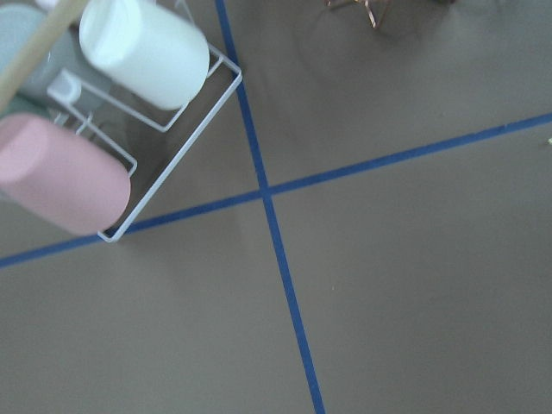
Give me the depth of the surface at (x=478, y=234).
Depth: 42.5 cm.
Estimate the distance between the camera and the surface at (x=283, y=375).
Depth: 42.0 cm.
Determine the distance from the surface at (x=377, y=352) to the surface at (x=301, y=252).
Around 13.0 cm, point to point.
